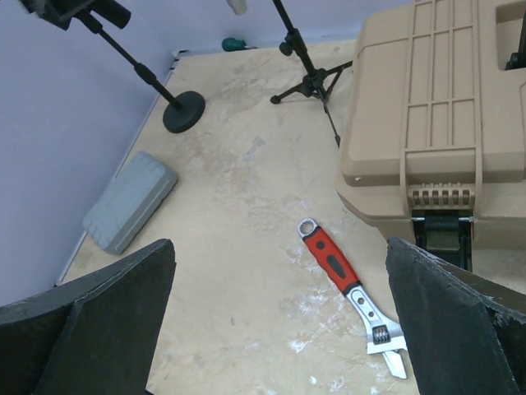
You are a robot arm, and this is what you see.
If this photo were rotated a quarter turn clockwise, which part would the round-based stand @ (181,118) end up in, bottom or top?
top
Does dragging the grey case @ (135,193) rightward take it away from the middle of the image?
no
